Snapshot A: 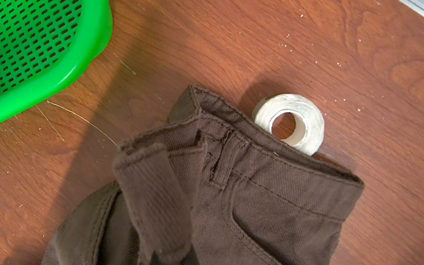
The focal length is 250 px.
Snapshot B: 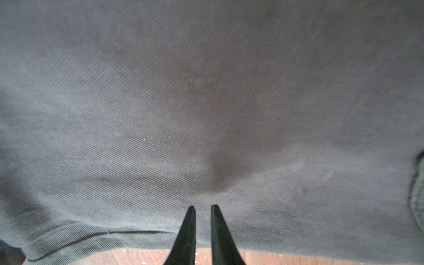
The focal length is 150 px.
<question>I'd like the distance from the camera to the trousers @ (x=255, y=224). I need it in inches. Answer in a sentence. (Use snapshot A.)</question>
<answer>The trousers @ (x=255, y=224) has a depth from the camera of 9.2 in.</answer>
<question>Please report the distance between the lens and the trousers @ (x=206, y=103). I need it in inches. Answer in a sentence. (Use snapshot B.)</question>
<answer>In camera coordinates, the trousers @ (x=206, y=103) has a depth of 3.5 in.</answer>
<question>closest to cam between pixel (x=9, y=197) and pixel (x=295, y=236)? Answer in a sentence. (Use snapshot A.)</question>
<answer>Between pixel (x=9, y=197) and pixel (x=295, y=236), the one more in the foreground is pixel (x=295, y=236).</answer>
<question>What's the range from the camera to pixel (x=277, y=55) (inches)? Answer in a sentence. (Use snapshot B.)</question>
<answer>The z-distance from the camera to pixel (x=277, y=55) is 3.1 in.</answer>
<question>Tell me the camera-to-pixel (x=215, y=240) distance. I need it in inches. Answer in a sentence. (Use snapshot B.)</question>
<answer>The estimated depth of pixel (x=215, y=240) from the camera is 2.7 in.</answer>
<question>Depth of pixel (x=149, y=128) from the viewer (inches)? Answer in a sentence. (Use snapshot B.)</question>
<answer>The distance from the camera to pixel (x=149, y=128) is 3.8 in.</answer>
